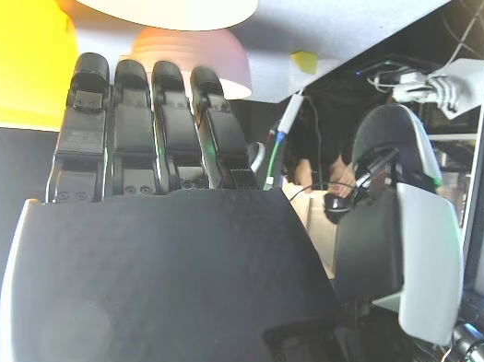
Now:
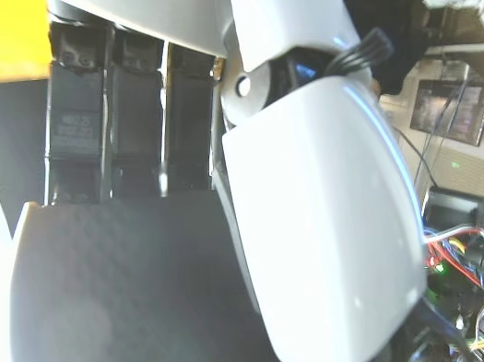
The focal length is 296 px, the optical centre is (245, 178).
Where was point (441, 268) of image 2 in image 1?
hidden
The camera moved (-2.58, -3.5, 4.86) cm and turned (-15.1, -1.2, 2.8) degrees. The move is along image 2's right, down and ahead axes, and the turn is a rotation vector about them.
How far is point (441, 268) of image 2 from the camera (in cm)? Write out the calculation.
Match in image 1: hidden, so can't triangulate
Depth ≈ 38.1 cm
